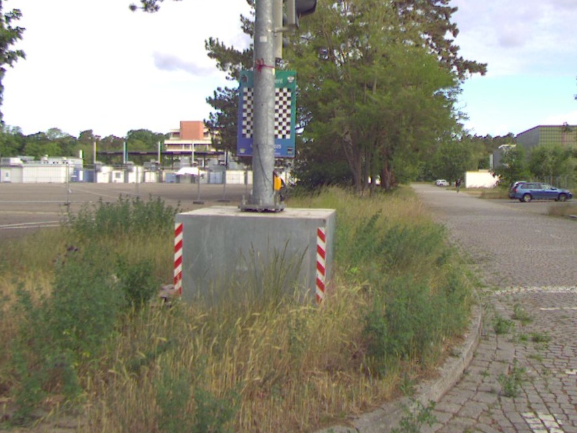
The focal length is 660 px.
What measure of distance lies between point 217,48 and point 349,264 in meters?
41.2

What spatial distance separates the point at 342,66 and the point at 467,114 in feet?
23.5

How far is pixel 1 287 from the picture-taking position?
246 inches

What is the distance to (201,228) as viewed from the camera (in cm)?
607

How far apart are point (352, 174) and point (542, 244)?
23.7m

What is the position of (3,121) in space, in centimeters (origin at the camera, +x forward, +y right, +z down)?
(701, -306, -98)

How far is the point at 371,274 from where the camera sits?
706 centimetres

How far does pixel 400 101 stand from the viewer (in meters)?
33.2

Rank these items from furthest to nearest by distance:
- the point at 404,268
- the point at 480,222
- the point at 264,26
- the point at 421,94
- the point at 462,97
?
the point at 462,97
the point at 421,94
the point at 480,222
the point at 404,268
the point at 264,26

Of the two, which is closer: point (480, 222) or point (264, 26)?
point (264, 26)

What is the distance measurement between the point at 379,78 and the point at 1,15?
29064 millimetres

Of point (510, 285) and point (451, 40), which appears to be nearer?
point (510, 285)

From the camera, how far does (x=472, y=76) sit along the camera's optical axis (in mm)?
46995

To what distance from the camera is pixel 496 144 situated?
6161cm

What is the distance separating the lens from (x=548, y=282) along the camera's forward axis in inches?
393

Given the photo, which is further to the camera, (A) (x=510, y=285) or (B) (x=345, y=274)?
(A) (x=510, y=285)

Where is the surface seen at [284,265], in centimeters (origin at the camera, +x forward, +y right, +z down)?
(583, -4, 41)

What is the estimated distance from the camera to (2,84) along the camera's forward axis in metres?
6.80

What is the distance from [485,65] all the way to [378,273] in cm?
4432

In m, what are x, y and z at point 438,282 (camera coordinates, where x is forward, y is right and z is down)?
(7.79, 1.75, 0.73)

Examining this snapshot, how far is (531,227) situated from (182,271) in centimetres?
1698

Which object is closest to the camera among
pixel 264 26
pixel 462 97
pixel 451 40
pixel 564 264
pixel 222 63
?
pixel 264 26

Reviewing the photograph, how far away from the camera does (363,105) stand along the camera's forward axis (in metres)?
33.3
